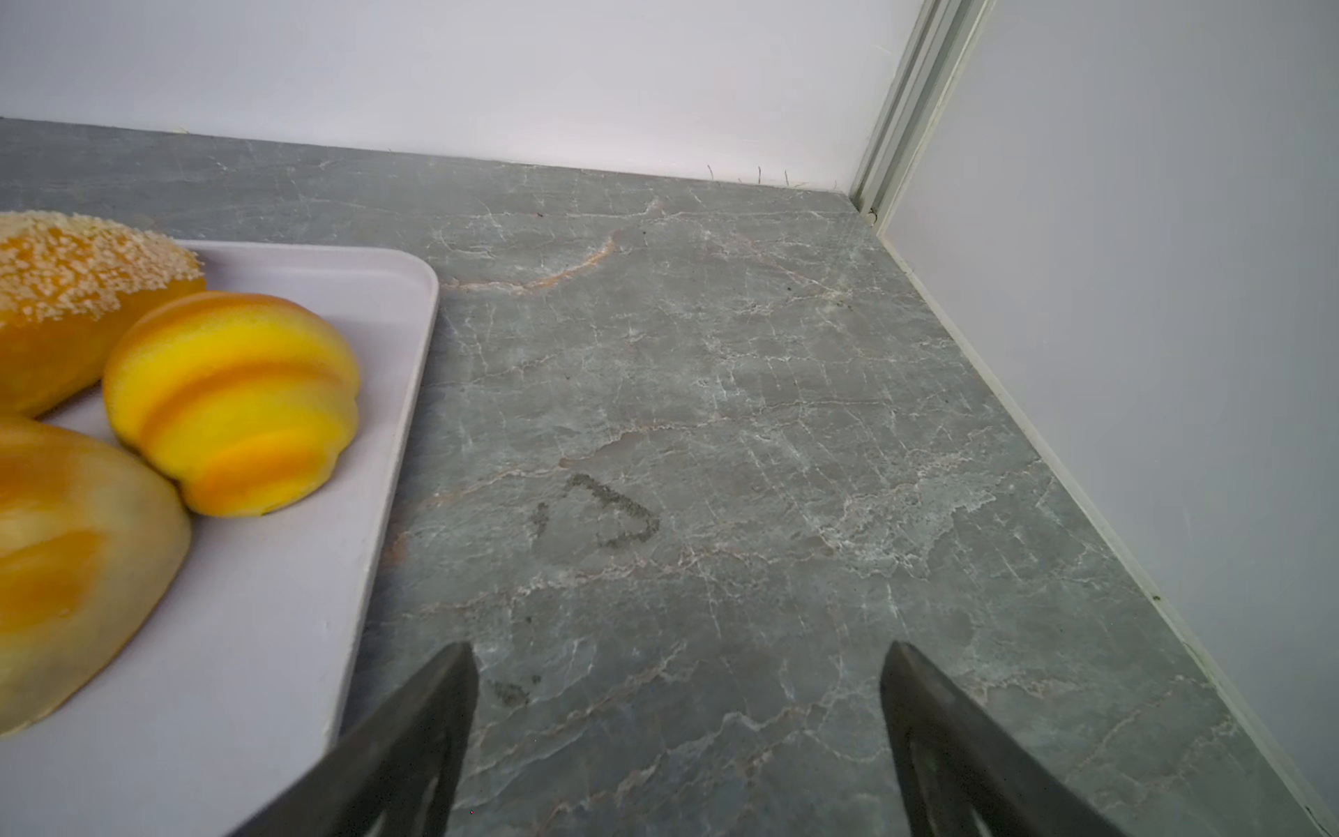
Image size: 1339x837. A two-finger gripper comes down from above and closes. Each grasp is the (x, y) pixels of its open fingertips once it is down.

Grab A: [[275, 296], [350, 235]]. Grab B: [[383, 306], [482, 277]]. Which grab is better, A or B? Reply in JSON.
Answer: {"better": "B", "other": "off_balance"}

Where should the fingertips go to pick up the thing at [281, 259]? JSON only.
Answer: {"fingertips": [[384, 325], [481, 338]]}

